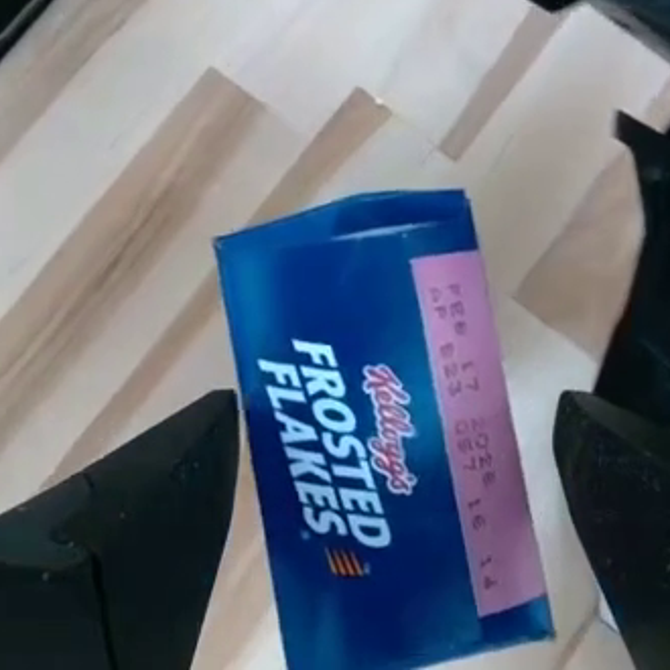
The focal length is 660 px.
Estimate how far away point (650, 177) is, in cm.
13.7
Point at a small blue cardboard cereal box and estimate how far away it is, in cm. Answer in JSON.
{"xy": [409, 589], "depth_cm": 9.0}
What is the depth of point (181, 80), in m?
0.22
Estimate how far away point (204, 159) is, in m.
0.22
